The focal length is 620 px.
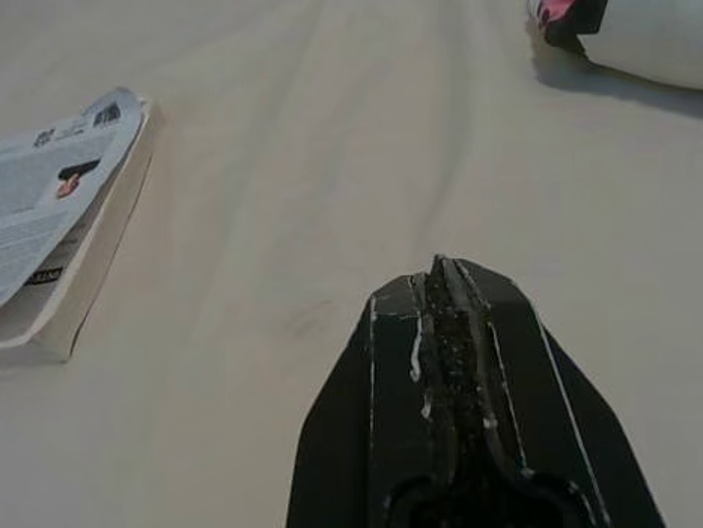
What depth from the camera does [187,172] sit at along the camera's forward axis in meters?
0.343

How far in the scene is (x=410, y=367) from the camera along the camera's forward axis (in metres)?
0.072

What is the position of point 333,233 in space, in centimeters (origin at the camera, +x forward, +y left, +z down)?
(28.1, 0.8, -1.4)

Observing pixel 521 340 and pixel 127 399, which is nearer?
pixel 521 340

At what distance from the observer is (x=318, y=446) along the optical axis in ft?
0.219

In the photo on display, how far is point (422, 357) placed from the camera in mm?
73

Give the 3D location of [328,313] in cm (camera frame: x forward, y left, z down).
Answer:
(25.1, 0.9, 2.0)

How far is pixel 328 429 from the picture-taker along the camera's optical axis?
6.8 cm

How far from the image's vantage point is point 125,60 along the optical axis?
46.3cm

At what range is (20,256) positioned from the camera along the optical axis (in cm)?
31.0

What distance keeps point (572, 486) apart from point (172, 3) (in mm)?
553

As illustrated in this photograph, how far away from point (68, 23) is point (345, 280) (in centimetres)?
44.4

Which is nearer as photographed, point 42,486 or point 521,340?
point 521,340

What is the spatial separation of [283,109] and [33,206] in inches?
5.86

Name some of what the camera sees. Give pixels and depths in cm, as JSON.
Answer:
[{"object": "open book", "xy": [18, 236], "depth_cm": 33.0}]

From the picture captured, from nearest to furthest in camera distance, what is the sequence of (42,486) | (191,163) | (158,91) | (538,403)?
(538,403) < (42,486) < (191,163) < (158,91)

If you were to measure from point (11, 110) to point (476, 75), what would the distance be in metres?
0.340

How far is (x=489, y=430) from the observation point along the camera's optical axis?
0.064 meters
